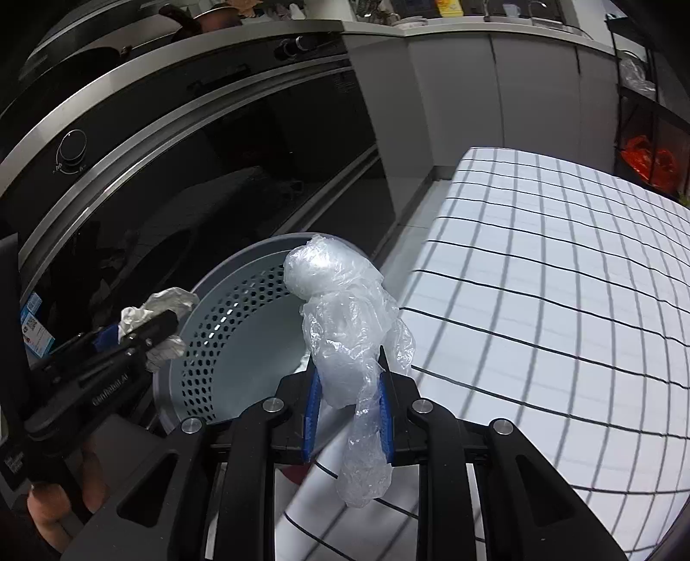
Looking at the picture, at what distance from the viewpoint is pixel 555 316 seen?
6.56 inches

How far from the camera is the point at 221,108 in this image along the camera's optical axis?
0.317 metres

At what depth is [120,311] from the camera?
0.273 m

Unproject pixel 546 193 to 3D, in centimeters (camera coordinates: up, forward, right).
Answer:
(14.0, 26.8, 27.5)

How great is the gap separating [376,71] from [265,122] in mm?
495

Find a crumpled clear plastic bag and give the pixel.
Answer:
(345,311)

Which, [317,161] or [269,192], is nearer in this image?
[269,192]

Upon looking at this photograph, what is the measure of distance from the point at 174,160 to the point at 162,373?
0.289 meters

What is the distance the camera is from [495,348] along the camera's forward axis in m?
0.171

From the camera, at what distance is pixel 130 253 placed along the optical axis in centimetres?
27.1

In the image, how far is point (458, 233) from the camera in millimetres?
263

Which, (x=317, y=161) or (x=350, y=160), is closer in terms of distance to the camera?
(x=317, y=161)

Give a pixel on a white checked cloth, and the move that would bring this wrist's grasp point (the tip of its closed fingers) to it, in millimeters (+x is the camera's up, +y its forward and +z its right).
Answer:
(539, 281), offset (49, 64, 173)

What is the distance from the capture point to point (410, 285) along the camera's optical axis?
236 mm

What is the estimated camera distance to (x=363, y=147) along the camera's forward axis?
2.122ft

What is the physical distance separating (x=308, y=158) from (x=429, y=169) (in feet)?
2.639

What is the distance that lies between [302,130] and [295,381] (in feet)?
1.741

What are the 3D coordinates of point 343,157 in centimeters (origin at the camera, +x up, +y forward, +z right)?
(33.9, 59.4, -0.7)
